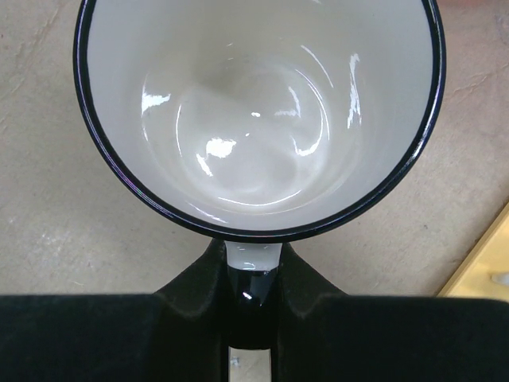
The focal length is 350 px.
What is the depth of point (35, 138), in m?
0.189
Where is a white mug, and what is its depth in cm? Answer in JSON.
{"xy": [261, 101], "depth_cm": 14.2}
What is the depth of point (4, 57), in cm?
18.6
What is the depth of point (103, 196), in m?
0.192
